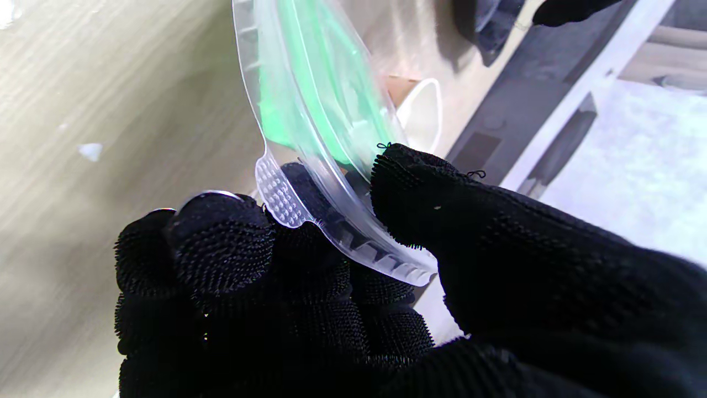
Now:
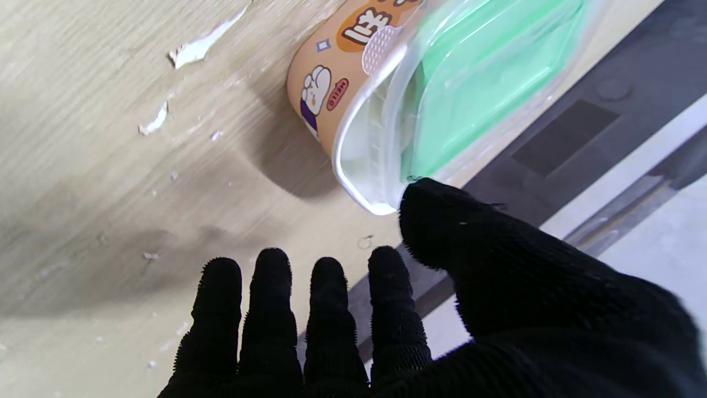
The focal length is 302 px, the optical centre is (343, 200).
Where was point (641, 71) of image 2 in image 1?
[508, 106]
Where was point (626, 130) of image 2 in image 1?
[508, 149]
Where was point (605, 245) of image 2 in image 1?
hidden
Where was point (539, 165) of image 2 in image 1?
hidden
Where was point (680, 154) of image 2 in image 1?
[543, 160]
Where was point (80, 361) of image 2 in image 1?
out of view
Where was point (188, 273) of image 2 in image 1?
hidden
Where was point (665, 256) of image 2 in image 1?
hidden
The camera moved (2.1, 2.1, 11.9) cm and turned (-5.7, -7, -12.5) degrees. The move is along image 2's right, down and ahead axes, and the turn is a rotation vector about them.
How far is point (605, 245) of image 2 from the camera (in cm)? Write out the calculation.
Match in image 1: hidden, so can't triangulate
Depth ~ 34.6 cm
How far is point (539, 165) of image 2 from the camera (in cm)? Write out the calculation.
Match in image 1: hidden, so can't triangulate
Depth ~ 41.5 cm
